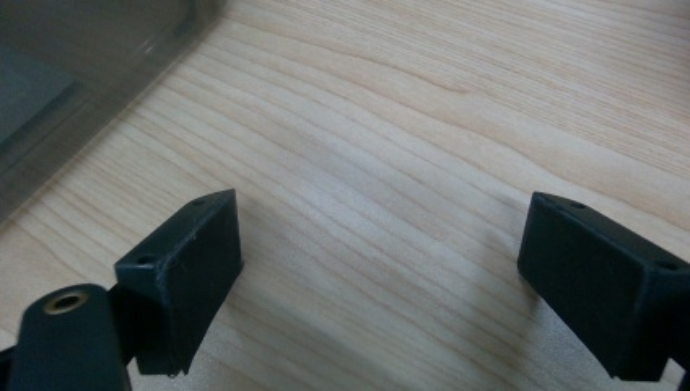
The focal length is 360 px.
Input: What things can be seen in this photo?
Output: Two black gripper fingers, a pale wood-grain surface, and part of a see-through container at the upper left.
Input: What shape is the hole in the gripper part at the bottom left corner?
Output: Round
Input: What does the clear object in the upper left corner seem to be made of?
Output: Transparent plastic
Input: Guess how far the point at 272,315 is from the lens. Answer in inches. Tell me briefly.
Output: Around 3.7 inches.
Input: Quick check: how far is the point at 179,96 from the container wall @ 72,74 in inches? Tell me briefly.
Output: About 1.8 inches, straight-line.
